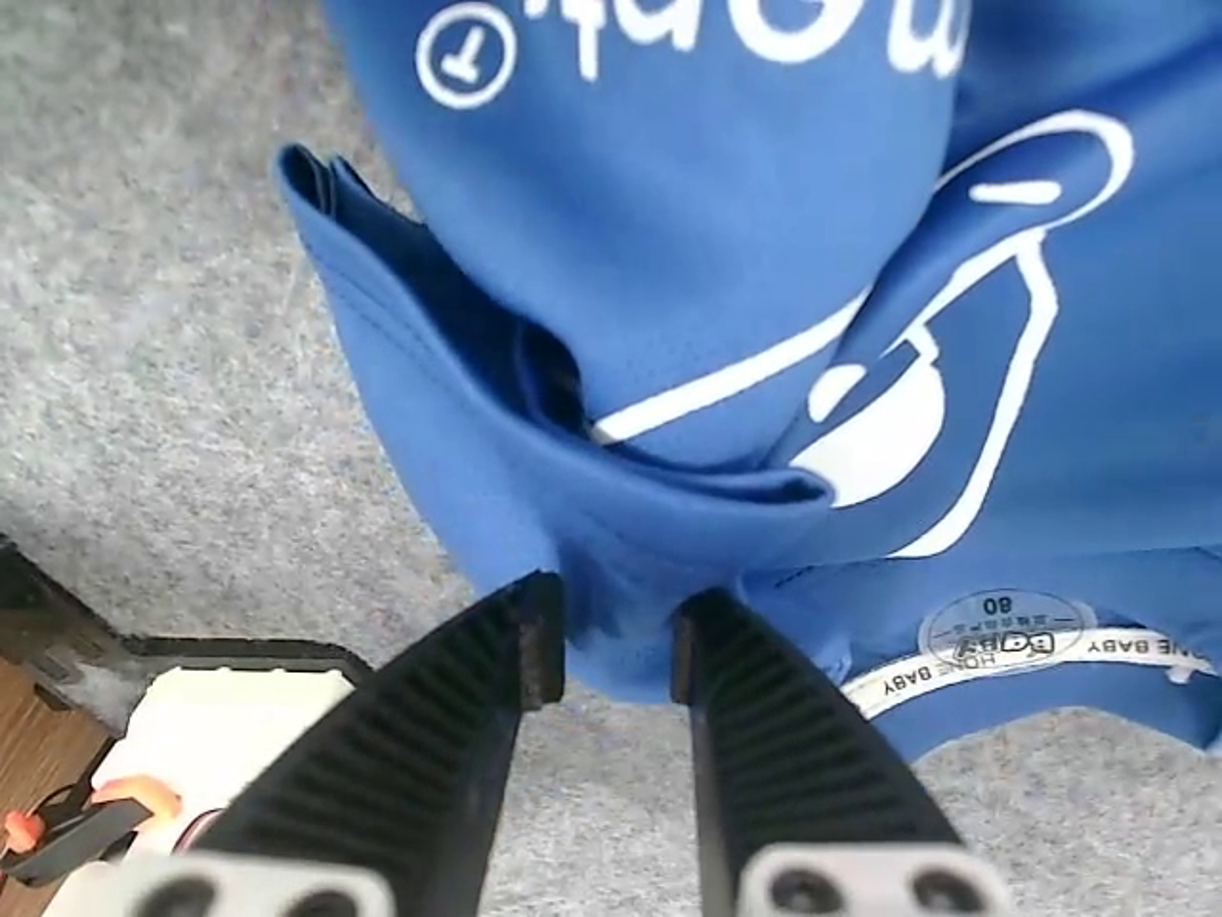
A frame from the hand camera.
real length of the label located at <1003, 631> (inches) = 1.4
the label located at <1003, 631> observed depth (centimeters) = 19.3
